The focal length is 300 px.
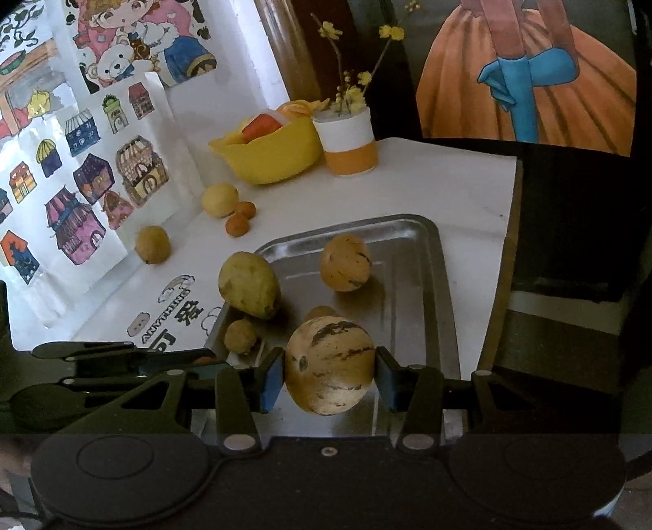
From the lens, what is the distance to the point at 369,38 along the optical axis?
54.1 centimetres

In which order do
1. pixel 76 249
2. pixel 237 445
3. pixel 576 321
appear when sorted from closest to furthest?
1. pixel 237 445
2. pixel 76 249
3. pixel 576 321

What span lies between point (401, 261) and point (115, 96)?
1.570 feet

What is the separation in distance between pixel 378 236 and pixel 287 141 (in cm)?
22.6

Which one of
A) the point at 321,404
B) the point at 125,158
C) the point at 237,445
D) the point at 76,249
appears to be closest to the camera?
the point at 237,445

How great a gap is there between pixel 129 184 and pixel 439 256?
0.441 m

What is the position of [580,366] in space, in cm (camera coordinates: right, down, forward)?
(75.6, 25.6, 65.7)

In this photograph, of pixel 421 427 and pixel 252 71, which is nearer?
pixel 421 427

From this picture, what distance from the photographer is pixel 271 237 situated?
37.3 cm

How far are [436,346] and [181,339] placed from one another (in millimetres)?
243

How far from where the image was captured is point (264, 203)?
451mm

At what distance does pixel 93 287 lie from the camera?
368mm

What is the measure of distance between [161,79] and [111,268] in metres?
0.324

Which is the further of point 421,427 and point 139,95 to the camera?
point 139,95

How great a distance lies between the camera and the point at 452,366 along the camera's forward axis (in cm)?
16.5

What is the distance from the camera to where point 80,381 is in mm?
118

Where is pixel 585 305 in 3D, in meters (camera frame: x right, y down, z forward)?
(0.884, 0.083, 0.775)

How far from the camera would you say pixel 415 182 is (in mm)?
377

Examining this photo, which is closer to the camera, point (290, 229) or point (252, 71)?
point (290, 229)

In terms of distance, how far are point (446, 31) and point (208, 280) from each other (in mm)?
691

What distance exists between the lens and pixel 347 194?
1.312 feet

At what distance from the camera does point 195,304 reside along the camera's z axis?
321mm

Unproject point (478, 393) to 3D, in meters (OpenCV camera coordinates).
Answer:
(0.041, 0.031, 0.072)
